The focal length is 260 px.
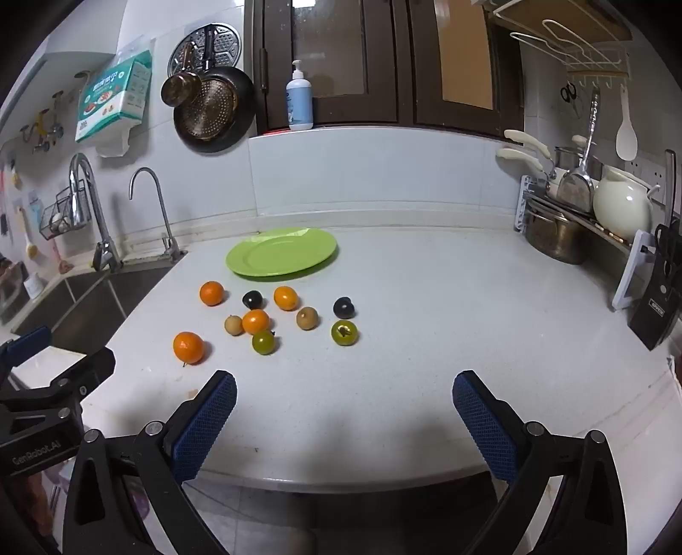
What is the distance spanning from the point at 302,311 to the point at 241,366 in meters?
0.100

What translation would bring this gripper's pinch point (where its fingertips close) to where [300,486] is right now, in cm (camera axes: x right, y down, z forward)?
(-3.7, 11.9, 3.8)

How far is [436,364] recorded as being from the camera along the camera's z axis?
0.876 ft

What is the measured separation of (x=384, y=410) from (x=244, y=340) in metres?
0.191

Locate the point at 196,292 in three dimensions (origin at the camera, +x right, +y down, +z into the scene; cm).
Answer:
(-26.0, -0.1, 41.0)

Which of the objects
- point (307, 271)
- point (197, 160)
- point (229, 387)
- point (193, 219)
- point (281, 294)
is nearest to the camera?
point (229, 387)

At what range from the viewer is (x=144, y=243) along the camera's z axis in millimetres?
628

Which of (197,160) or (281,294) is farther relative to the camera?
(197,160)

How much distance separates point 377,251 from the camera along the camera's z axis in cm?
51.4

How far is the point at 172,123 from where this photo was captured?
1.509 ft

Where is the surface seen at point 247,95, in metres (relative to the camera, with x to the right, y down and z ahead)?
(-0.216, -0.440, 0.435)

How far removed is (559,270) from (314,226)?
1.955 ft

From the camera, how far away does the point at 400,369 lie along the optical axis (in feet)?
0.870

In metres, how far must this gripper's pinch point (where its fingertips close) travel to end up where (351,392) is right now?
0.130

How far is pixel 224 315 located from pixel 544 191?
30.32 inches

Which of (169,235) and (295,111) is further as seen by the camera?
(169,235)

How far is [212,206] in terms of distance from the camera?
0.604 meters

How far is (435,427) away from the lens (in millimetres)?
204

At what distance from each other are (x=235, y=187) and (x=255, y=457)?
599 millimetres

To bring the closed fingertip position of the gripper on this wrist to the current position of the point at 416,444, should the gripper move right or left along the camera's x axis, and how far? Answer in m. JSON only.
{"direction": "right", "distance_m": 0.060}

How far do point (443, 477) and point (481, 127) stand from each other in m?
0.776

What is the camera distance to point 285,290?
352 millimetres

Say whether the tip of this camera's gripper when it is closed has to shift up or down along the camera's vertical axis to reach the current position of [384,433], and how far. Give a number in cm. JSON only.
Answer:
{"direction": "down", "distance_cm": 8.5}

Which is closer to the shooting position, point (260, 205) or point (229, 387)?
point (229, 387)

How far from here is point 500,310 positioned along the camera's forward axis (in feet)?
1.112

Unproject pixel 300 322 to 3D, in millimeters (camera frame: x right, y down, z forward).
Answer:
(-53, 35, 315)

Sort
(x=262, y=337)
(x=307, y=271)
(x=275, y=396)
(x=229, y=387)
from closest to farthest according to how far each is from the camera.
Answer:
(x=229, y=387), (x=275, y=396), (x=262, y=337), (x=307, y=271)
